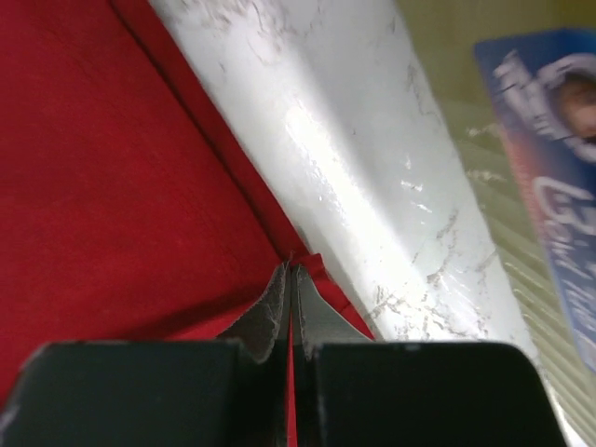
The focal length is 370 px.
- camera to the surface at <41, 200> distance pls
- From where the picture was taken, the surface at <41, 200> is about 14.2 centimeters away.
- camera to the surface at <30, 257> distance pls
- From where the picture was taken, the surface at <30, 257> is about 14.9 centimeters away.
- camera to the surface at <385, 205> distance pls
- From where the picture was taken, the surface at <385, 205> is about 16.9 centimeters away.
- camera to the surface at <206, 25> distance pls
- From where the picture was taken, the surface at <206, 25> is about 13.2 centimeters away.
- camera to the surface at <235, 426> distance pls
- From where the picture was taken, the surface at <235, 426> is about 3.6 centimeters away.
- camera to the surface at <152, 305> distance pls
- From where the picture was taken, the surface at <152, 305> is about 16.1 centimeters away.
